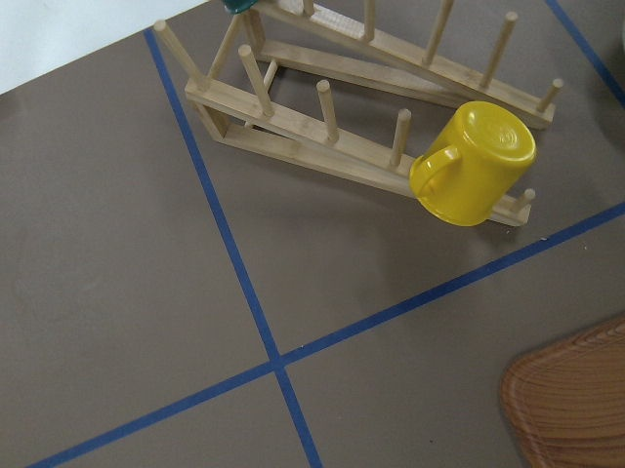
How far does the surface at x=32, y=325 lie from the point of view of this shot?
It's about 45.9 cm away.
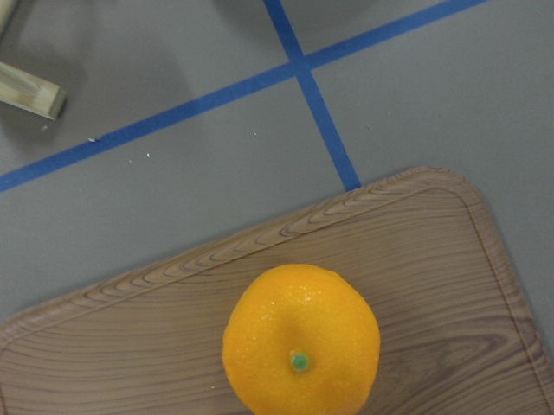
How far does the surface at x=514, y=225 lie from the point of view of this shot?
It's about 24.0 cm away.
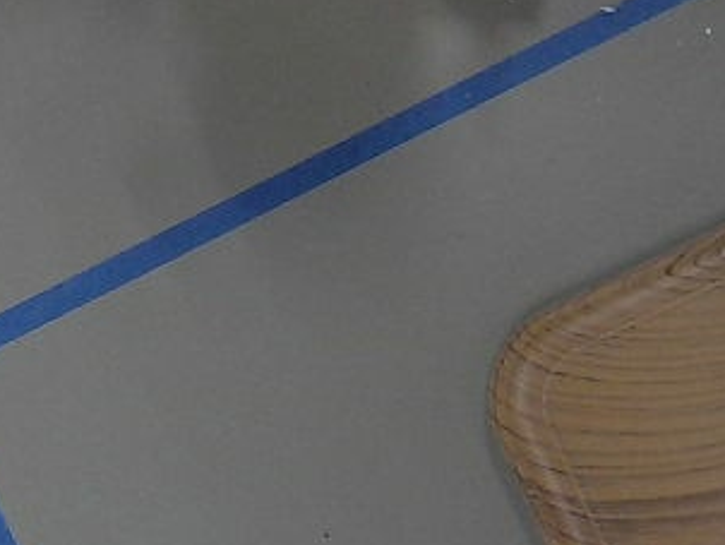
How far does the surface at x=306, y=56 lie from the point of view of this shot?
It's about 37.7 cm away.
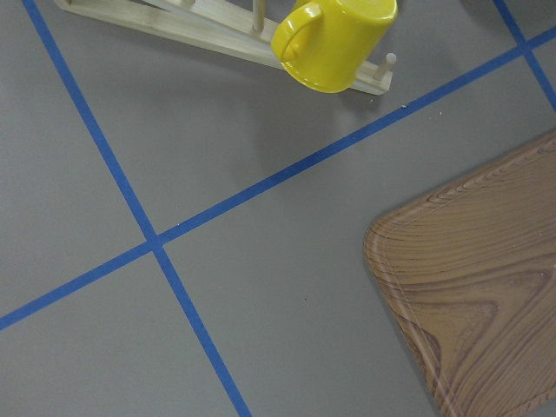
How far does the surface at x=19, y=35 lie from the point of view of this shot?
It's about 36.8 cm away.
